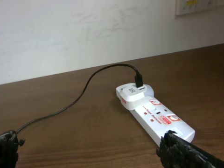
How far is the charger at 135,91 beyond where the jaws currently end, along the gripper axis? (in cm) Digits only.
22.2
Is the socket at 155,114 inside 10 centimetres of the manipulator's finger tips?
No
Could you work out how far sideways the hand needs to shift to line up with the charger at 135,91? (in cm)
right: 9.5
